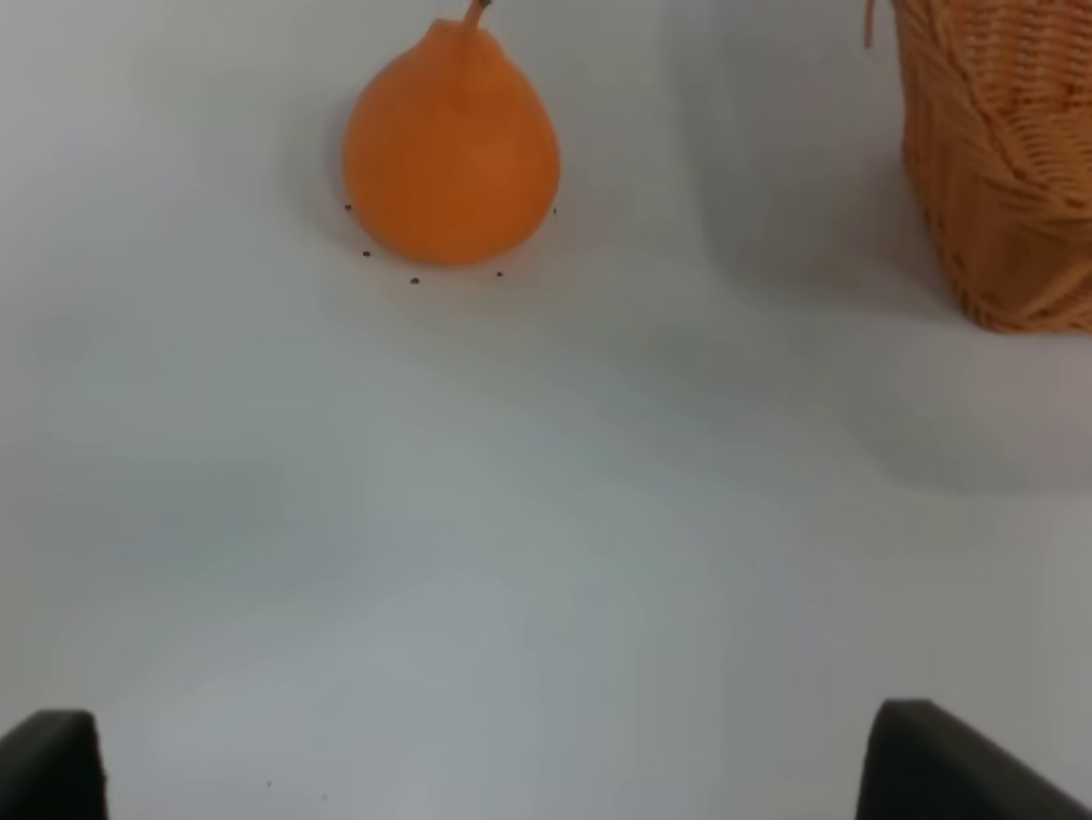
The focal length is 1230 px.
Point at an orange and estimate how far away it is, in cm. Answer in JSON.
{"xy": [453, 149], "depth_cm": 44.2}
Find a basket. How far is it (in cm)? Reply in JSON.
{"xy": [1001, 153], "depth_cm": 39.5}
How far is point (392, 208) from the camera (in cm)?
46.4
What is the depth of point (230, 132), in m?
0.522
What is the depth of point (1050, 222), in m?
0.391
